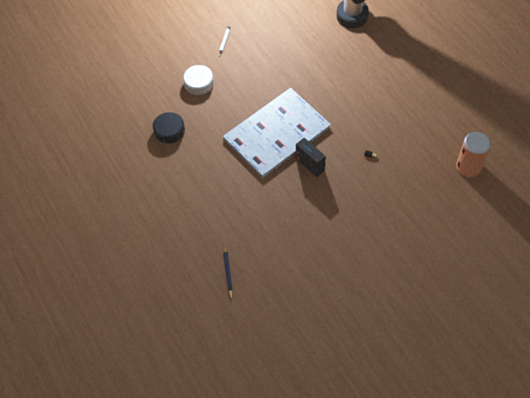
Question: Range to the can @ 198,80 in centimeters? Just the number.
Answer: 215

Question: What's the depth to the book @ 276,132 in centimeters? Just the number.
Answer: 208

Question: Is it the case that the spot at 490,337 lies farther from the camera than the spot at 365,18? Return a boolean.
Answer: false

